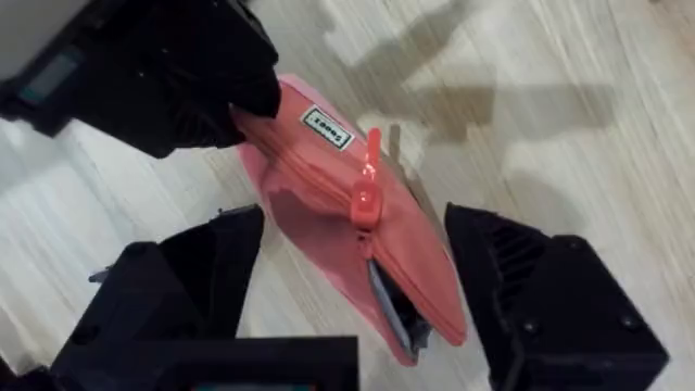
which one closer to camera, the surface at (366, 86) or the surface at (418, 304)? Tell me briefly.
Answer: The nearer one is the surface at (418, 304).
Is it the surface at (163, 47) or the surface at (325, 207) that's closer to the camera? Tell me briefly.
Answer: The nearer one is the surface at (163, 47).
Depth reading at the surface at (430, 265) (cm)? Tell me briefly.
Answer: Around 24.8cm.
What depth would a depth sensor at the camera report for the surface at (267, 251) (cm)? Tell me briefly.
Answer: It's roughly 34.2cm from the lens.
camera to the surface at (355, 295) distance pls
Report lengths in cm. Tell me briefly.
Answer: Its depth is about 28.5cm.
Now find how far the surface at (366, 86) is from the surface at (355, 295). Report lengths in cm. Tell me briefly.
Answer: About 15.6cm apart.
